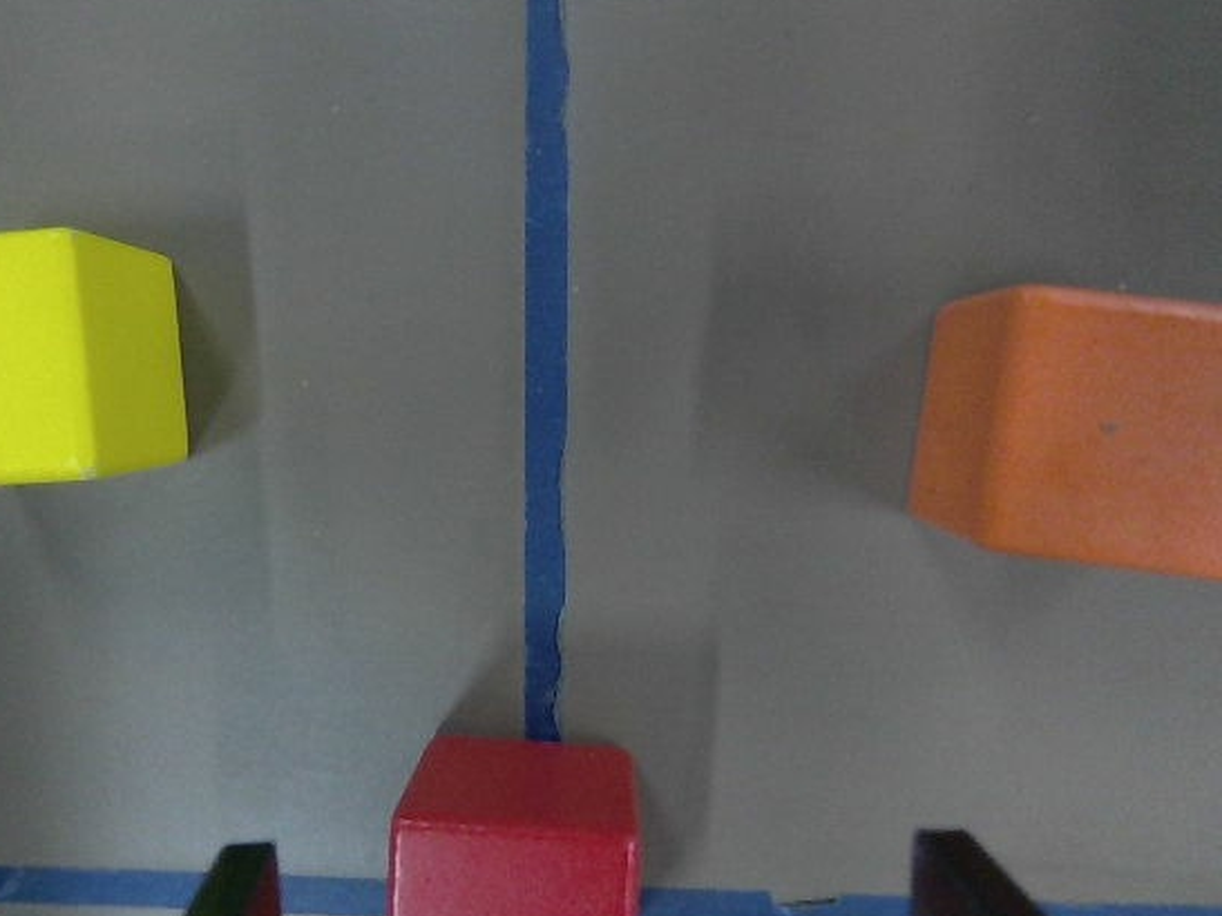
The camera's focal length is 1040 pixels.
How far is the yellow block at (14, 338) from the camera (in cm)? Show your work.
True size: about 4.8 cm
Edge pixels: (5, 233), (28, 482)
Apparent size = sqrt((28 - 5)^2 + (482 - 233)^2) = 250 px
Distance from the camera = focal length * true size / apparent size = 1040 * 4.8 / 250 = 20.0 cm
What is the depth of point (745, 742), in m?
0.25
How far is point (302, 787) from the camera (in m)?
0.26
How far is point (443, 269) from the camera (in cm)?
24.4
